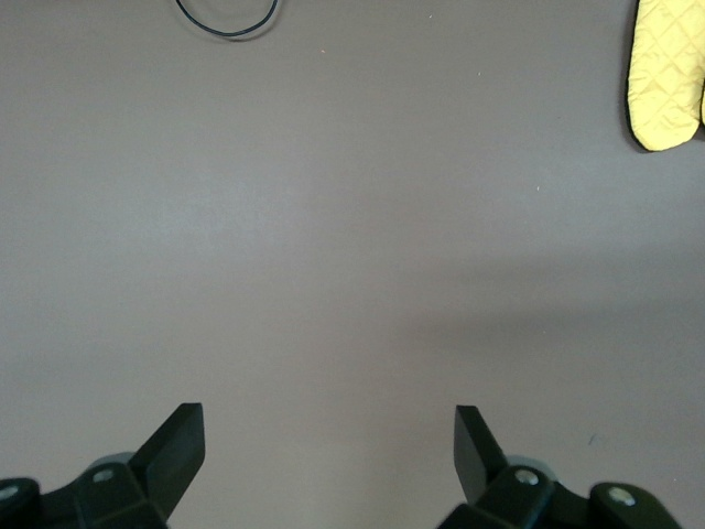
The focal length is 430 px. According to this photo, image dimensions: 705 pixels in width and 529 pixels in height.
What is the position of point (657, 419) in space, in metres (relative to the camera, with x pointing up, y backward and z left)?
(-0.220, -0.621, -0.442)

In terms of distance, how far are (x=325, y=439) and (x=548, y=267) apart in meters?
0.407

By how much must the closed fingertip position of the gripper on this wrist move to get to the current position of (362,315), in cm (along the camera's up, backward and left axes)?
(-0.4, -44.8, -2.0)

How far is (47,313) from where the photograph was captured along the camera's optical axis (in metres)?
0.617

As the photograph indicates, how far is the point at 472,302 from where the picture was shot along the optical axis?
0.610 metres

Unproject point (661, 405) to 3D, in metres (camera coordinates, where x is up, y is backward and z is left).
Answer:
(-0.199, -0.619, -0.447)

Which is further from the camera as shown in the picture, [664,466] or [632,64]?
[664,466]

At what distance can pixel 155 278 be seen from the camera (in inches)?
24.09

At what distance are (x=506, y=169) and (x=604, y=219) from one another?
158mm

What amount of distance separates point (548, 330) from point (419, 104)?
37.0 centimetres

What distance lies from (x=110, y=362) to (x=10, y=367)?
14.9cm

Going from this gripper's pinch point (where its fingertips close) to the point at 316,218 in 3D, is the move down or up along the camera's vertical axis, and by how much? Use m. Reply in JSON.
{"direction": "up", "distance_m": 0.133}

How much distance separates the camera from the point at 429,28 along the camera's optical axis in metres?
0.586

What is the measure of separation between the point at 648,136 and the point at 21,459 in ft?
3.323

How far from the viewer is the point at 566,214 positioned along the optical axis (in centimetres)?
60.1

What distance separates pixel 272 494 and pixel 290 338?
238 mm

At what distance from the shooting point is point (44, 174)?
0.603 m

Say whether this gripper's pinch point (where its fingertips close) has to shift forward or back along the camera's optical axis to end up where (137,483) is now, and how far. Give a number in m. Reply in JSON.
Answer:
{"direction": "back", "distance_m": 0.059}

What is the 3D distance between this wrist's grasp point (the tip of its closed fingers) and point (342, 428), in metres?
0.491

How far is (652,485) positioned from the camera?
0.628m

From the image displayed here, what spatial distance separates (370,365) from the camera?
617mm

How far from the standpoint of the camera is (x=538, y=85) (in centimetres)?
59.0

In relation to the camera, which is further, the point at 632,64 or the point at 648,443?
the point at 648,443

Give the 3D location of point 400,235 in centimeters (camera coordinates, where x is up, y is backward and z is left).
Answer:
(4.8, -60.4, -6.3)
